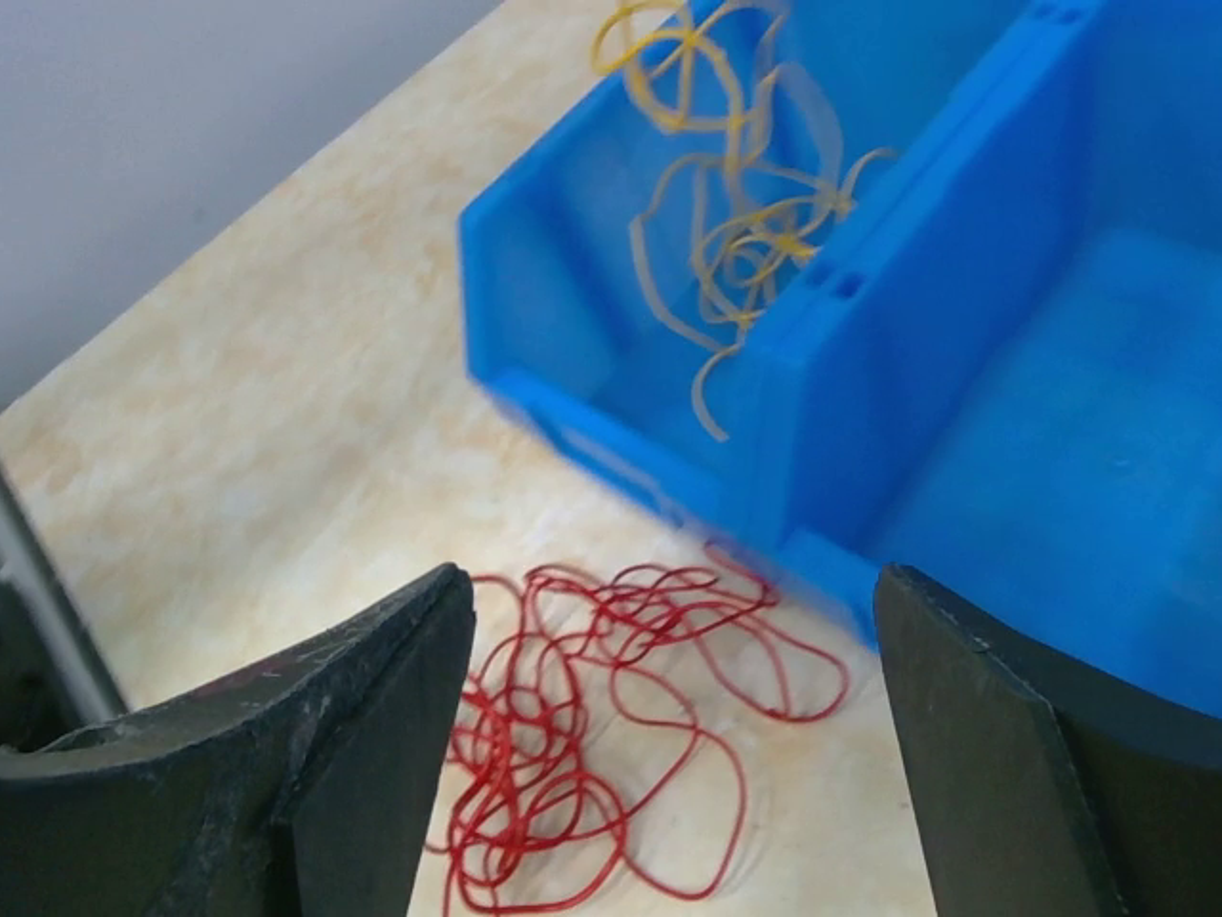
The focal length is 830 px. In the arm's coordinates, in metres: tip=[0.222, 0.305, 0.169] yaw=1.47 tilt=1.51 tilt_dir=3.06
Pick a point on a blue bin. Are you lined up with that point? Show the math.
Blue bin: pixel (1123, 373)
Going straight down, the gripper lands at: (815, 802)
Offset right in the picture ≈ 0.137 m
Offset up in the picture ≈ 0.148 m
Picture right, in the arm's axes = (cos(yaw), sin(yaw)) = (cos(1.47), sin(1.47)) = (0.101, 0.995)
Picture up, in the arm's axes = (-sin(yaw), cos(yaw)) = (-0.995, 0.101)
Move = offset right · picture right + offset up · picture up = 0.137 · (0.101, 0.995) + 0.148 · (-0.995, 0.101) = (-0.133, 0.151) m
New position = tip + move = (0.222, 0.305) + (-0.133, 0.151) = (0.089, 0.456) m
Distance to move = √((-0.133)² + 0.151²) = 0.201 m
Lined up (within 0.02 m)? 0.201 ≥ 0.02, so no
